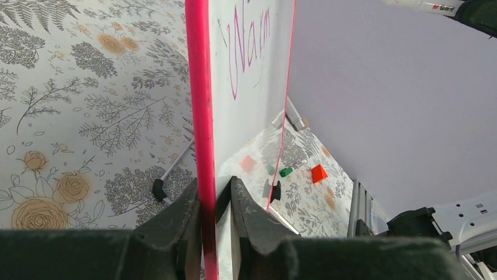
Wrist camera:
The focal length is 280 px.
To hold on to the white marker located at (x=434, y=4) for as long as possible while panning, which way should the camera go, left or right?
right
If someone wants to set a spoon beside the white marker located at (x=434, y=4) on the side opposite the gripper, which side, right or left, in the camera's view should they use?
right
